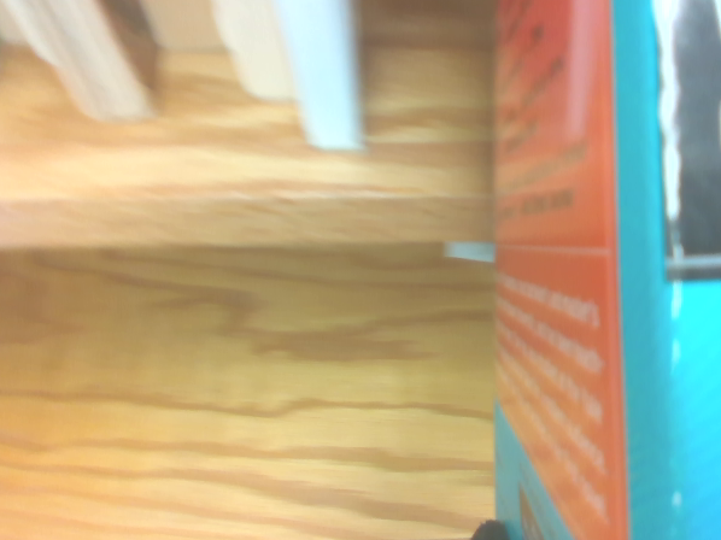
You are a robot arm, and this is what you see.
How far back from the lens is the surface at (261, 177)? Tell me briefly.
Approximately 18.3 centimeters.
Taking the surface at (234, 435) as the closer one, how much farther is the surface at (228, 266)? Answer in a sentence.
I'd say 8.0 centimeters.
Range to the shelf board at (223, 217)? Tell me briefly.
About 18.6 centimeters from the camera.
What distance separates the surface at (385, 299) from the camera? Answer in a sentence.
Its depth is about 55.3 centimeters.
